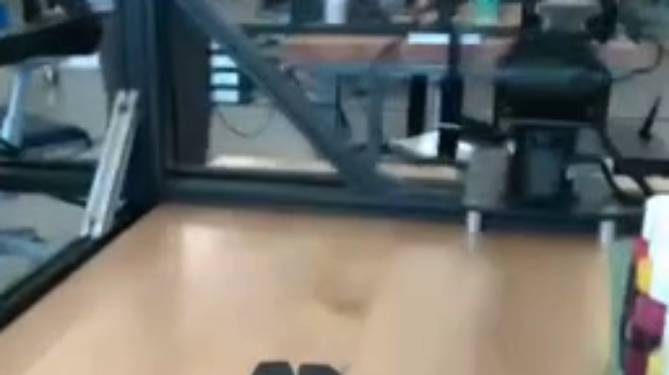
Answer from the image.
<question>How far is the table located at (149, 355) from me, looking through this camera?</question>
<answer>0.510 m</answer>
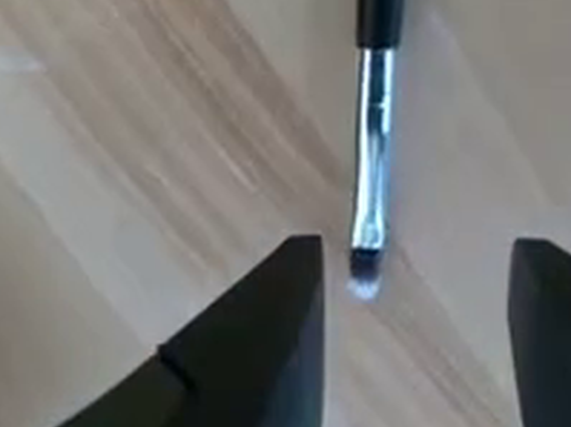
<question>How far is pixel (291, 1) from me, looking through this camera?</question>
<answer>0.131 m</answer>
